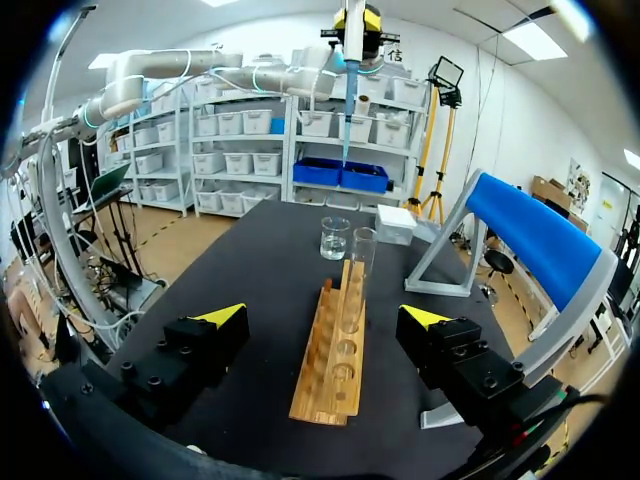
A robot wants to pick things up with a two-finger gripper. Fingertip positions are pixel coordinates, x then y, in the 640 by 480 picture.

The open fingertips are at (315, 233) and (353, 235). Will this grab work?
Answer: Yes

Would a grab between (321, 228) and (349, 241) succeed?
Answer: Yes

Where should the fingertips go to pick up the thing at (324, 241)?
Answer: [[316, 232], [352, 236]]

